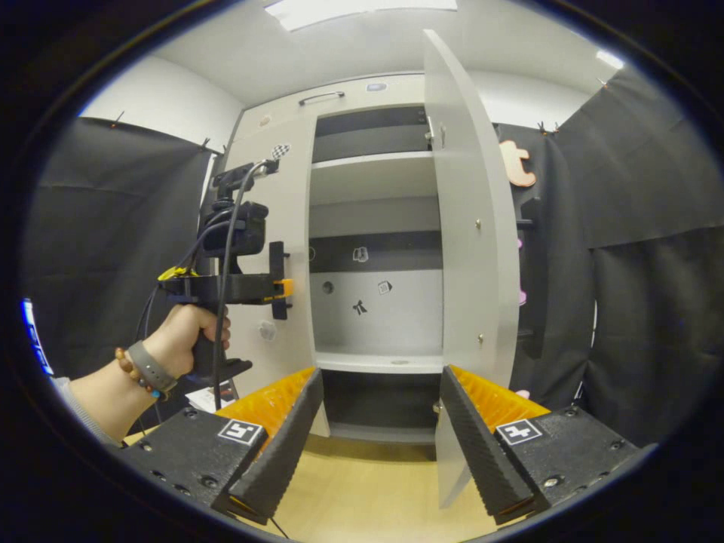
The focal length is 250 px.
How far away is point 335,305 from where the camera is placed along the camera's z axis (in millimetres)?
753

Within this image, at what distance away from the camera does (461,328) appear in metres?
0.252

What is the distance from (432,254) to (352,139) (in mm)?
431

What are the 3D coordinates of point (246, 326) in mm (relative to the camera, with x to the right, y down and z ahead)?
(-249, 132, 464)

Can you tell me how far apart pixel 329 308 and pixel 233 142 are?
634 mm

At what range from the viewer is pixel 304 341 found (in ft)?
1.429

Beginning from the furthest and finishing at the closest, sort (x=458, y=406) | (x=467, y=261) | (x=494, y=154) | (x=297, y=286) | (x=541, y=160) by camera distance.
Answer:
(x=541, y=160) > (x=297, y=286) > (x=467, y=261) > (x=494, y=154) > (x=458, y=406)

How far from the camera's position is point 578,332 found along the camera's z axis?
0.711 m

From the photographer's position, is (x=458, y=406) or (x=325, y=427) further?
(x=325, y=427)

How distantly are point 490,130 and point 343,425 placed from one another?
68.4 centimetres

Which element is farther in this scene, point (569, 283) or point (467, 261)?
point (569, 283)

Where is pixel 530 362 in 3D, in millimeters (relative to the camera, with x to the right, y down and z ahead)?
(721, 445, 785)

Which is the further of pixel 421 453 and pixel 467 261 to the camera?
pixel 421 453

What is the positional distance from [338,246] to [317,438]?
0.669 m

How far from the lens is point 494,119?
839 mm

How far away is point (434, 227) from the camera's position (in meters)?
0.655

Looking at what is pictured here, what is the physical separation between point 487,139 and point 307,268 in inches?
14.62

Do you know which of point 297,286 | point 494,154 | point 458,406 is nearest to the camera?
point 458,406

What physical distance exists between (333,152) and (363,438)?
2.846ft

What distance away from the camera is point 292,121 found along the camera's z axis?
17.85 inches

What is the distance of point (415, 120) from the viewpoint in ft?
1.519

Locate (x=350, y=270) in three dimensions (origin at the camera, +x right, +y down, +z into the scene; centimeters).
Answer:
(-3.6, -0.4, 73.5)

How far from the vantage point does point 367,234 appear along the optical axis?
0.714 meters
